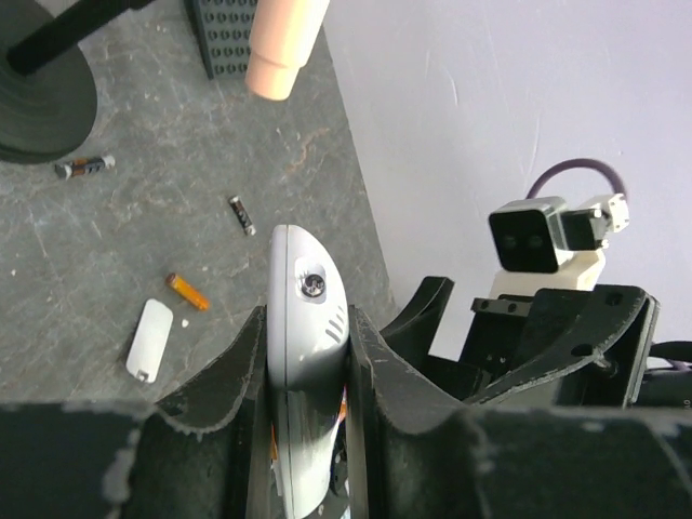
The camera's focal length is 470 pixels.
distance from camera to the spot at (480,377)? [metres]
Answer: It's 0.267m away.
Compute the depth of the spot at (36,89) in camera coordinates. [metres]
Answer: Approximately 0.276m.
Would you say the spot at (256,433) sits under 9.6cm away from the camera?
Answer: yes
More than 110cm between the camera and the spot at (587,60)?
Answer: no
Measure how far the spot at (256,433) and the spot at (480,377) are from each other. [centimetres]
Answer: Just about 22.1cm.
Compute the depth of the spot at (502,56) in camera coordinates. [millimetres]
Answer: Close to 724mm.
